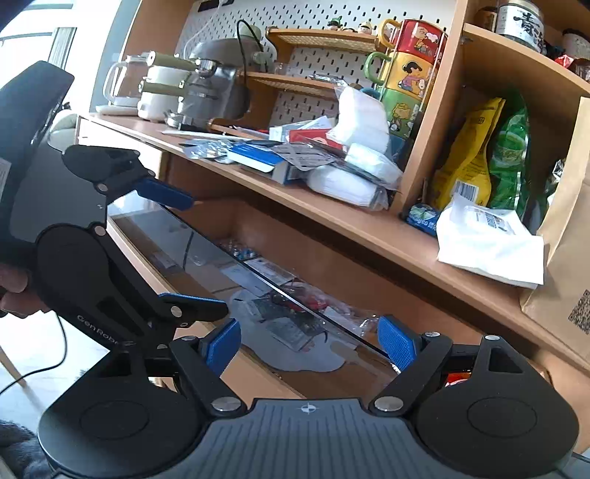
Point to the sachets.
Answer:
(291, 321)

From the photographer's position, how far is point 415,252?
0.234 m

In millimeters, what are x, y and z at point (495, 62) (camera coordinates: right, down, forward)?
(271, -280, 243)

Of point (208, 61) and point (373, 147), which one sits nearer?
point (373, 147)

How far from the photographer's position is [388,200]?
0.291m

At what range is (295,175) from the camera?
11.82 inches

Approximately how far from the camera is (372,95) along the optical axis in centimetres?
39.0

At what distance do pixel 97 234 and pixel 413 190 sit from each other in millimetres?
347

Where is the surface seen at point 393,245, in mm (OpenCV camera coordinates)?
(77, -11, 233)

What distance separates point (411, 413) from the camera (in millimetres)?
54

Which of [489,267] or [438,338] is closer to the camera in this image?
[438,338]

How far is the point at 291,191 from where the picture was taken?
27.9 centimetres

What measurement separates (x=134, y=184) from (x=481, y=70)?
492mm

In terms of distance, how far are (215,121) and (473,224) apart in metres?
0.545

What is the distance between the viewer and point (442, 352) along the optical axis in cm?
7.6

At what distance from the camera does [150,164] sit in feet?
1.363

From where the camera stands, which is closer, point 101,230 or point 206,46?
point 101,230

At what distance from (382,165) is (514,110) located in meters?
0.255
